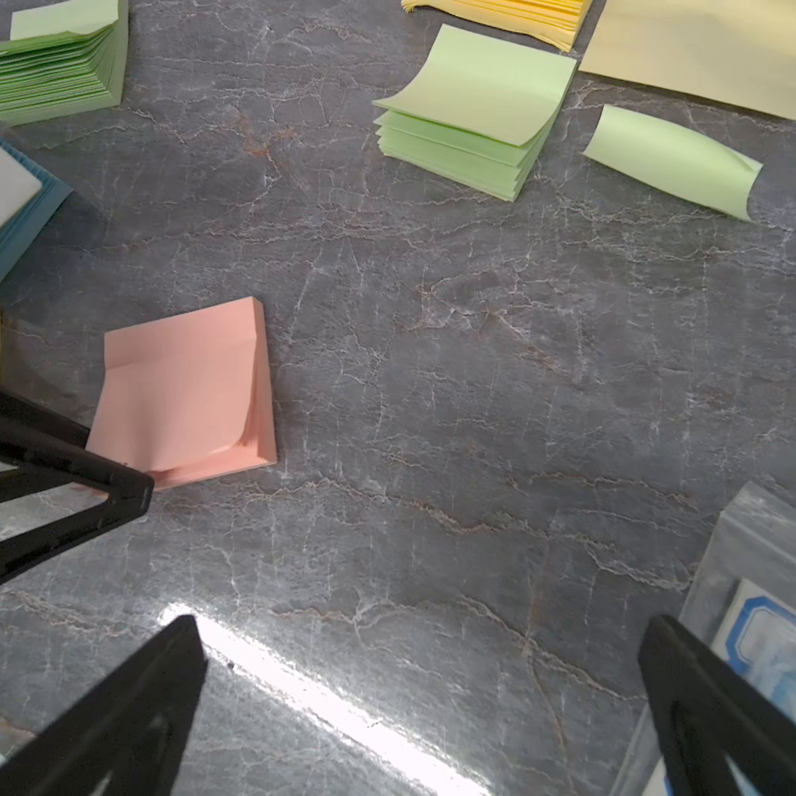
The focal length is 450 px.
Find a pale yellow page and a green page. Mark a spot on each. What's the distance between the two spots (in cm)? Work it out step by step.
Pale yellow page: pixel (724, 51), depth ≈ 23.0 cm
Green page: pixel (649, 147), depth ≈ 21.8 cm
Difference in the image plane ≈ 6.9 cm
Depth difference = 23.0 - 21.8 = 1.2 cm
Distance = sqrt(difference in the image plane^2 + depth difference^2) = sqrt(6.9^2 + 1.2^2) = 7.0 cm
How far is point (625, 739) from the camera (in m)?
0.163
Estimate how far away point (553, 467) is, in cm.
19.2
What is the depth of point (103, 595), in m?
0.206
